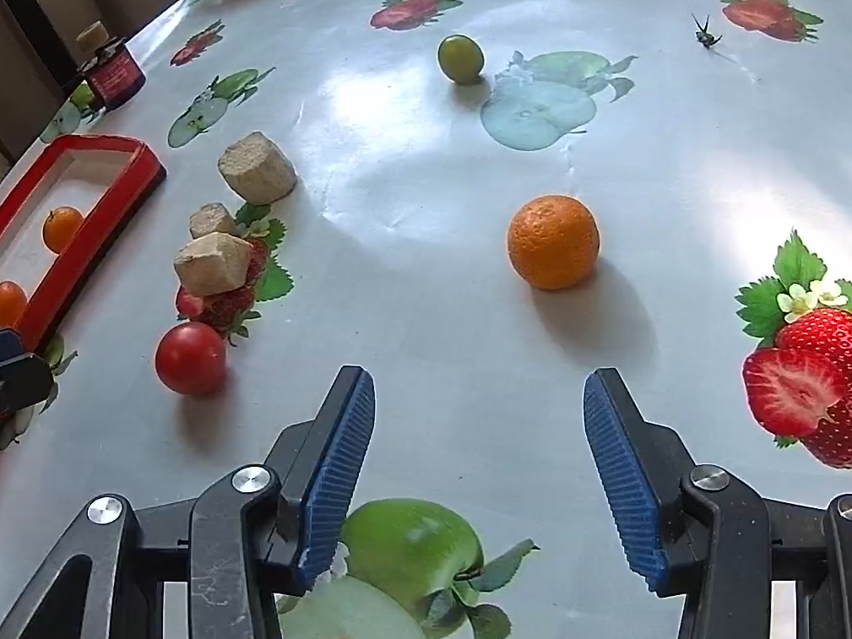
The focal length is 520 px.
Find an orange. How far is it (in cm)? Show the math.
Location: (553, 233)
Endpoints: (553, 195), (553, 289)
Apparent span = 289 - 195 = 94 px
True span ≈ 3.4 cm
Distance = focal length * true span / apparent span = 520 * 3.4 / 94 = 18.8 cm
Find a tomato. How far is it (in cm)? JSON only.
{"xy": [192, 351], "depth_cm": 18.7}
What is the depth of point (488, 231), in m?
0.223
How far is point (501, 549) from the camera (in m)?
0.143
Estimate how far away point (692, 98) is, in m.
0.248
